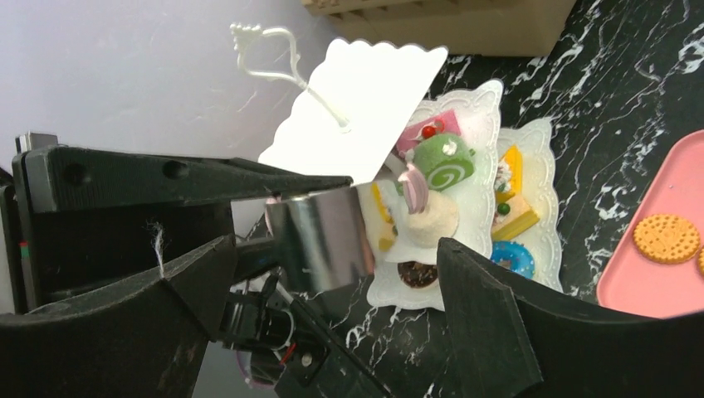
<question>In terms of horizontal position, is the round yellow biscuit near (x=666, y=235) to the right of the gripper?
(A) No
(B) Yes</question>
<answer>(B)</answer>
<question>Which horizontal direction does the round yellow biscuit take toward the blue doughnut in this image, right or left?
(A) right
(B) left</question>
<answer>(B)</answer>
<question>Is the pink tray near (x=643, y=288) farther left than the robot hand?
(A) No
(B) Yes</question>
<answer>(A)</answer>
